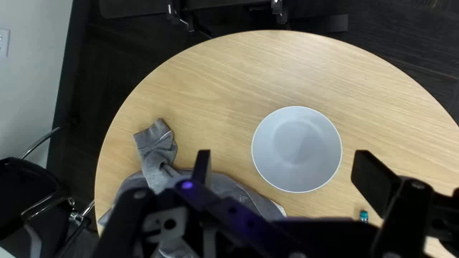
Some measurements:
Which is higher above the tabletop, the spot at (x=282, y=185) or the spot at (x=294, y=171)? The one that's higher is the spot at (x=282, y=185).
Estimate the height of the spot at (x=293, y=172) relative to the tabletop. The spot at (x=293, y=172) is 26 millimetres above the tabletop.
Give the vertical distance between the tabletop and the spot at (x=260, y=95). Measured up from the tabletop, the spot at (x=260, y=95) is at 0 millimetres.
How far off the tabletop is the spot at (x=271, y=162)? Measured up from the tabletop, the spot at (x=271, y=162) is at 21 millimetres.
